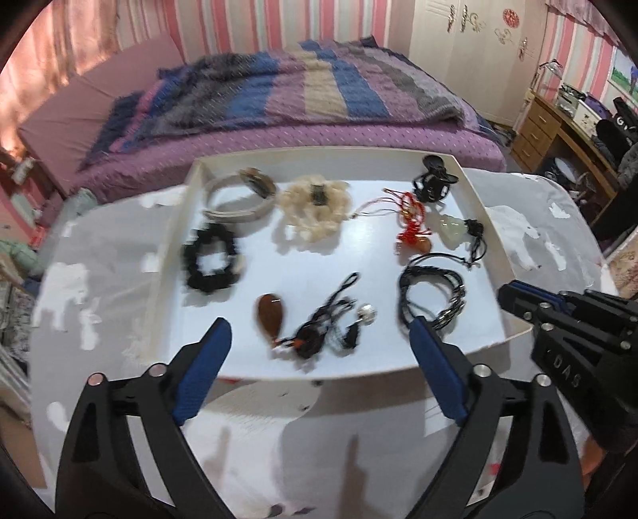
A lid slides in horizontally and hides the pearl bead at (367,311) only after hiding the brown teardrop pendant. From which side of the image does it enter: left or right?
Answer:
Left.
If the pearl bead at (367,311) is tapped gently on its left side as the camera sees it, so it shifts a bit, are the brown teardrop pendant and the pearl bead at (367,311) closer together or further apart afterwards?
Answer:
Further apart.
